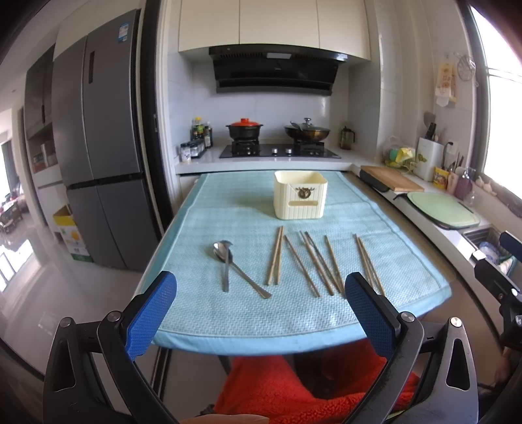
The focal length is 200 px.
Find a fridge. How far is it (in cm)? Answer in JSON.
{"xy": [102, 196], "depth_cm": 104.4}
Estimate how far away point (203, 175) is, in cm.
105.1
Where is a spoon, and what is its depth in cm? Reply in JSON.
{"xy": [220, 249], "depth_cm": 49.4}
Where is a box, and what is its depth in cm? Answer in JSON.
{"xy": [299, 192], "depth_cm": 60.4}
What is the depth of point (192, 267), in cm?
46.4
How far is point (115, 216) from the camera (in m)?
1.122
